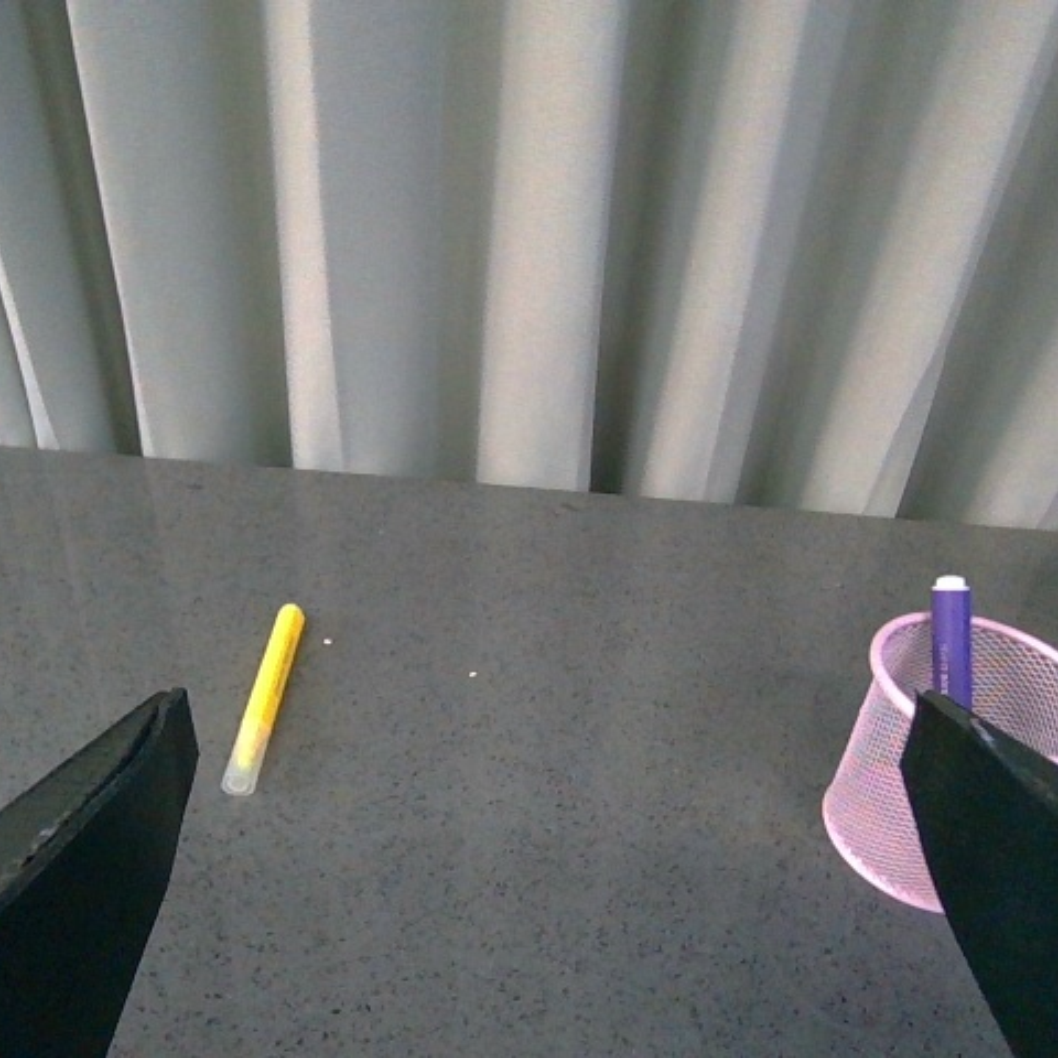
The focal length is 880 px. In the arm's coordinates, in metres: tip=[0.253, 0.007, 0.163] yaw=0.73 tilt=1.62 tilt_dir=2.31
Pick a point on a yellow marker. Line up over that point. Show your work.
Yellow marker: pixel (256, 721)
Going straight down, the gripper lands: below the picture
Error right in the picture ≈ -0.104 m
Error up in the picture ≈ 0.262 m
Picture right, in the arm's axes = (cos(yaw), sin(yaw)) = (cos(0.73), sin(0.73)) = (0.745, 0.667)
Picture up, in the arm's axes = (-sin(yaw), cos(yaw)) = (-0.667, 0.745)
Move = error right * picture right + error up * picture up = -0.104 * (0.745, 0.667) + 0.262 * (-0.667, 0.745) = (-0.252, 0.126) m
New position = tip + move = (0.253, 0.007) + (-0.252, 0.126) = (0.001, 0.133) m
Length of the move = sqrt((-0.252)^2 + 0.126^2) = 0.282 m
Lined up to begin with (within 0.02 m)? 0.282 >= 0.02, so no
